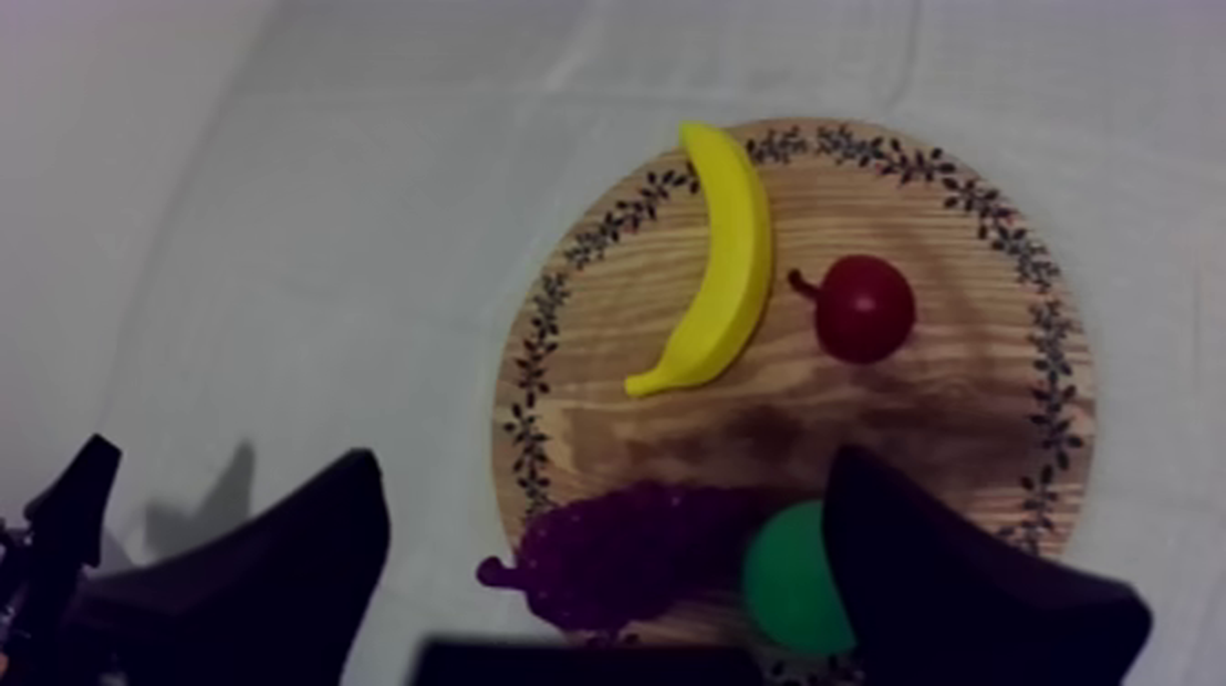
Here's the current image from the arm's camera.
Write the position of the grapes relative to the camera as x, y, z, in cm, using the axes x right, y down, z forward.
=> -0.2, 9.4, 31.5
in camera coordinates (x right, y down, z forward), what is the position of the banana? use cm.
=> 3.9, -4.2, 33.7
